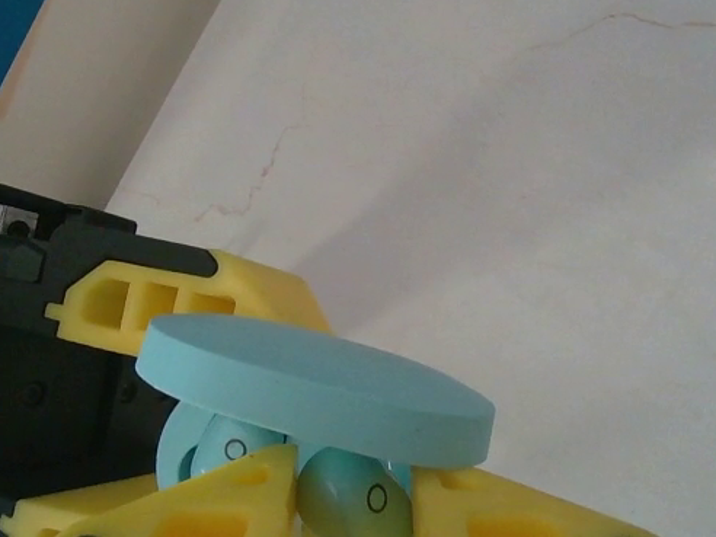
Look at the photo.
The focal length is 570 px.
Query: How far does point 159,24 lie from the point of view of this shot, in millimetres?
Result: 640
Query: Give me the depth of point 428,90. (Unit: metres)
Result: 0.436
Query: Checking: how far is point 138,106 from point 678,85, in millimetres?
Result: 568
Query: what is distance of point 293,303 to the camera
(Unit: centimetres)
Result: 13.2
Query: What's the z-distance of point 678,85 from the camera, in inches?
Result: 13.3
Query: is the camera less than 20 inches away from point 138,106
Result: No.
